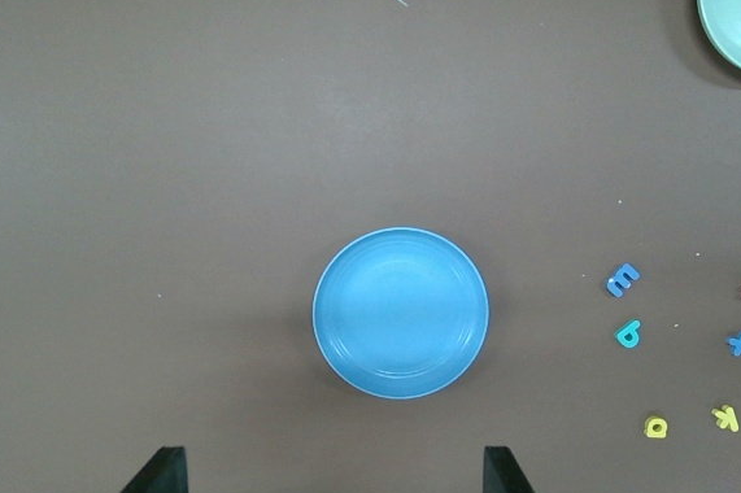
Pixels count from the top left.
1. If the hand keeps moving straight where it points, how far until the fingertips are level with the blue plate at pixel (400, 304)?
0.417m.
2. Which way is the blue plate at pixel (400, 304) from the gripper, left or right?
Right.
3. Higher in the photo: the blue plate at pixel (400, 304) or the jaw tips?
The blue plate at pixel (400, 304).
